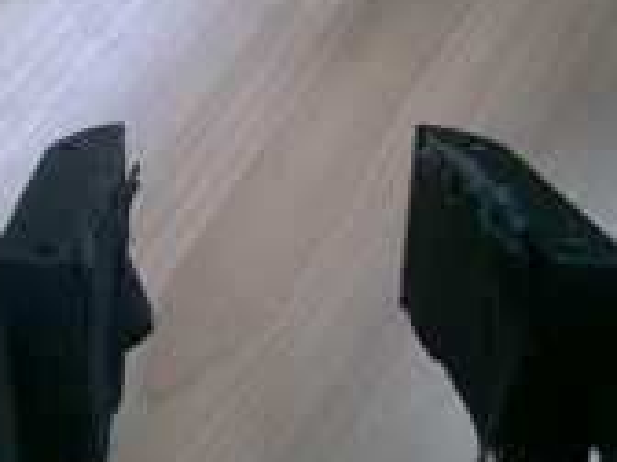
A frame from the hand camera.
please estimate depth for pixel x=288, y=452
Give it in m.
0.162 m
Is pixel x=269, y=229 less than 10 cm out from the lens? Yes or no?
No
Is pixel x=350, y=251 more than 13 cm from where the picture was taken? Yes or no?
Yes
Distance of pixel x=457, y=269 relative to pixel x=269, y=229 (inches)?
3.1 in
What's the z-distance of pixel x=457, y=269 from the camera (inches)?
3.9 in
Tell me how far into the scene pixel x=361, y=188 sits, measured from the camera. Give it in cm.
18.2 cm
